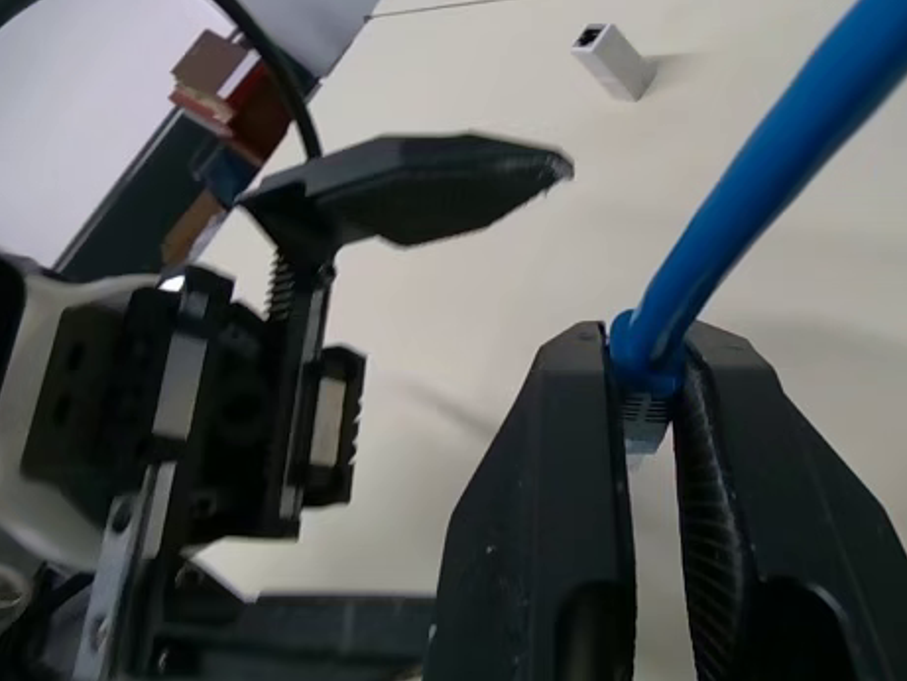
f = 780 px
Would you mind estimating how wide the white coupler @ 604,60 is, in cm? About 2.2 cm
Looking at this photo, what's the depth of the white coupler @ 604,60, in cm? About 33.1 cm
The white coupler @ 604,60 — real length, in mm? About 39 mm
